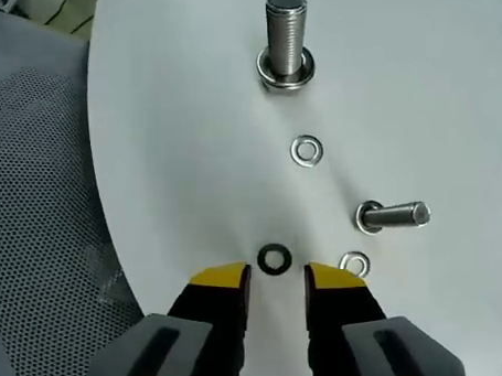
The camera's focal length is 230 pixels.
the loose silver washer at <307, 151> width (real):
20 millimeters.
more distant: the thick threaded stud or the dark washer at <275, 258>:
The dark washer.
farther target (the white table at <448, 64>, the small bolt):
The white table.
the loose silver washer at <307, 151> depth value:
141 millimeters.
